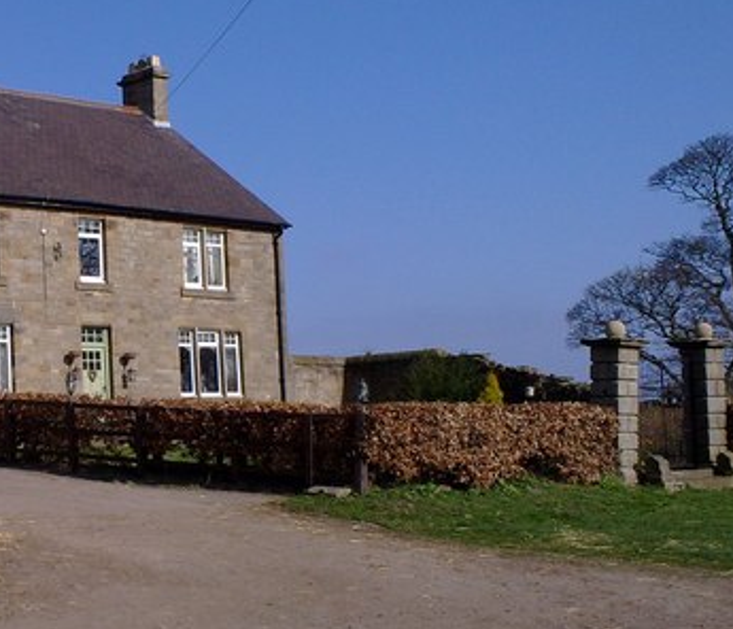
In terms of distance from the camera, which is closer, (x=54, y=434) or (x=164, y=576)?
(x=164, y=576)

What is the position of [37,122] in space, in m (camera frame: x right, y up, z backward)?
(-8.68, 5.07, -36.21)

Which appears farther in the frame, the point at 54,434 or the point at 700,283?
the point at 700,283

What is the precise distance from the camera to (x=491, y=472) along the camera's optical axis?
65.9ft

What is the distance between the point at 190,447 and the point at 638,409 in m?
7.61

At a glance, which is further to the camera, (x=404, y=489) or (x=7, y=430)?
(x=7, y=430)

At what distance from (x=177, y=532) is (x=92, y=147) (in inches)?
867

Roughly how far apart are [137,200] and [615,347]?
15.8 m

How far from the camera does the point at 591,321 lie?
42669 mm

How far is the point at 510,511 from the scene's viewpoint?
18190 millimetres

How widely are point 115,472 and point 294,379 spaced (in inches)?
686

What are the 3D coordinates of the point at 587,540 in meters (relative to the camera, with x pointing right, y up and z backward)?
(2.50, -2.57, -16.12)

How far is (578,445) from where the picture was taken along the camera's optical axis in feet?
70.6

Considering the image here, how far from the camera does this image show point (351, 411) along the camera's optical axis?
1924cm

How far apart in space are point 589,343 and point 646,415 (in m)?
3.15

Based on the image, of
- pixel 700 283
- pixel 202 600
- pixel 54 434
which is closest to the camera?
pixel 202 600

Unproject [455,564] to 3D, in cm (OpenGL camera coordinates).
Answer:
(90, -255, -1437)

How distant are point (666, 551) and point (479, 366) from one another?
21.9 m

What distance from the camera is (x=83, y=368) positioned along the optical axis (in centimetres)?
3307

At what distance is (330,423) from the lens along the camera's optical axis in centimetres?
1941

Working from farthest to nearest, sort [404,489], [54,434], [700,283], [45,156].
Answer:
[700,283] → [45,156] → [54,434] → [404,489]

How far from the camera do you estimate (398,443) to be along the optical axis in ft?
63.4

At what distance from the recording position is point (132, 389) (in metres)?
33.8
